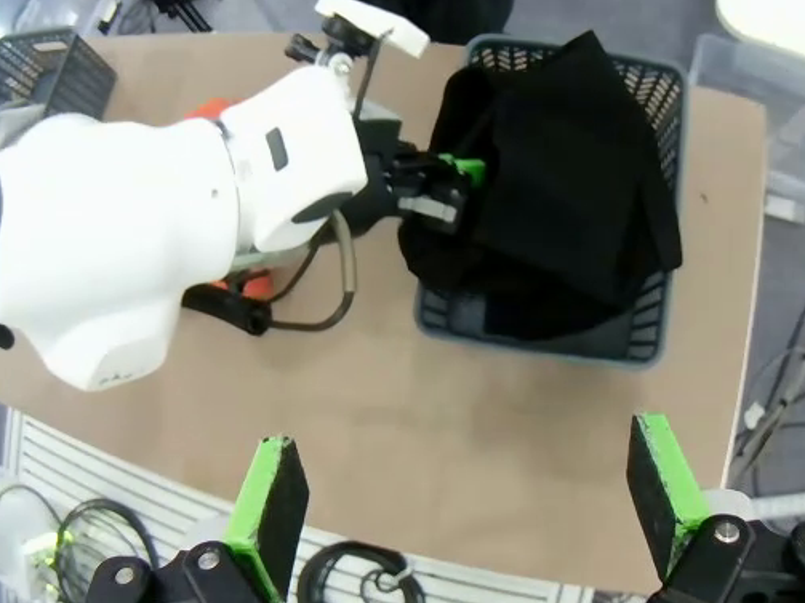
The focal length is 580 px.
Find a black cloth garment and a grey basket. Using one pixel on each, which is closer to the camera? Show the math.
Black cloth garment: pixel (567, 227), depth ~ 45.3 cm
Grey basket: pixel (48, 67), depth ~ 71.0 cm
Compare the depths: 45.3 < 71.0
Closer: black cloth garment
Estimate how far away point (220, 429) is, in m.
0.628
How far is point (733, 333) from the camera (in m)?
0.606
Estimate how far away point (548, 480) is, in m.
0.600
